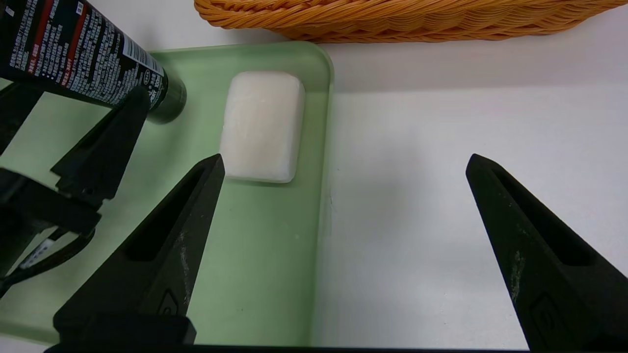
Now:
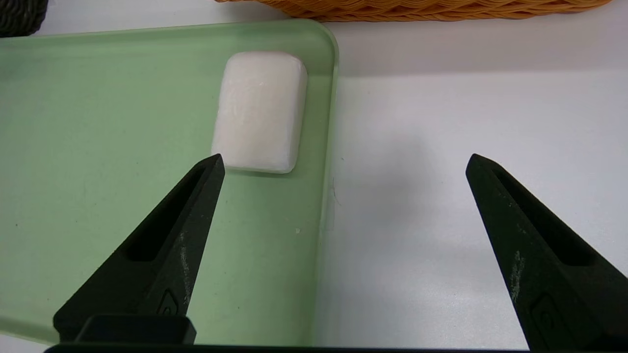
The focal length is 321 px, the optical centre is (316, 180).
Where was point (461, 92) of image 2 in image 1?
[448, 107]
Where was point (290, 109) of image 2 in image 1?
[289, 122]
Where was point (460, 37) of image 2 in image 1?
[446, 56]
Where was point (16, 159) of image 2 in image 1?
[30, 173]
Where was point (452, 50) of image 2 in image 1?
[438, 68]
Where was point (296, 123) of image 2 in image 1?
[295, 136]
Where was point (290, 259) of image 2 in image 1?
[289, 263]
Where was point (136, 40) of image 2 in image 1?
hidden
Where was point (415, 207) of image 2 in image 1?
[407, 213]
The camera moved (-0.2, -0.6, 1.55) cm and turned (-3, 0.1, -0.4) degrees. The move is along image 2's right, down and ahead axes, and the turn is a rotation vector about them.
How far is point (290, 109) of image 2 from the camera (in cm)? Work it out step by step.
In image 1: (289, 122)
Lens distortion: small
Corrected for the turn = (289, 122) rotated by (3, -0.1, 0.4) degrees = (289, 104)
Parallax in y = 104 - 109 = -5 px, too small to triangulate
Depth ≈ 21.7 cm
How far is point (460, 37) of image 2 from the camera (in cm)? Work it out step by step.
In image 1: (446, 56)
Lens distortion: small
Corrected for the turn = (446, 56) rotated by (3, -0.1, 0.4) degrees = (449, 37)
Parallax in x = 449 - 460 = -11 px
Pixels from centre = 449 - 316 = 133 px
Depth = (focal length × move right - pixels from centre × move ahead) / parallax = (321 × (-0.2) - 133 × 1.55) / (-11) = (-64.2 - 206.15) / (-11) = -270.35 / (-11) = 24.6 cm
